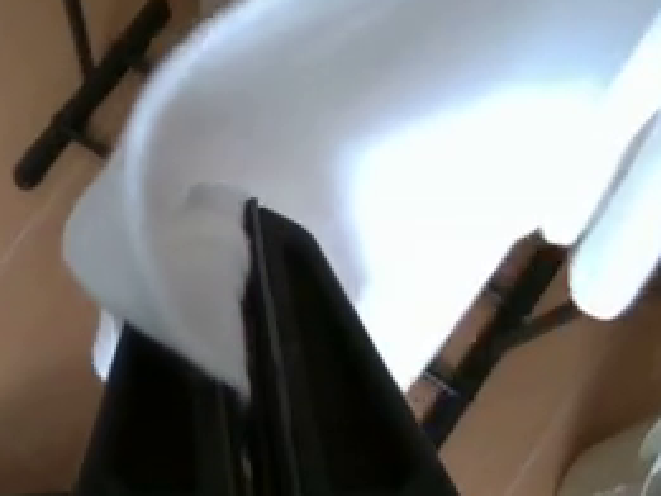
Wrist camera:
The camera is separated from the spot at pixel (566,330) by 1.35 metres.
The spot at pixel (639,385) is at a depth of 1.34 metres.
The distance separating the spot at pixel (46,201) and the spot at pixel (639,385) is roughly 0.96 metres.
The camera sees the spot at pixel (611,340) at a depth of 1.36 metres.
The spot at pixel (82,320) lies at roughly 1.23 metres from the camera.
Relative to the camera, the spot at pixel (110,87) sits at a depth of 1.34 metres.
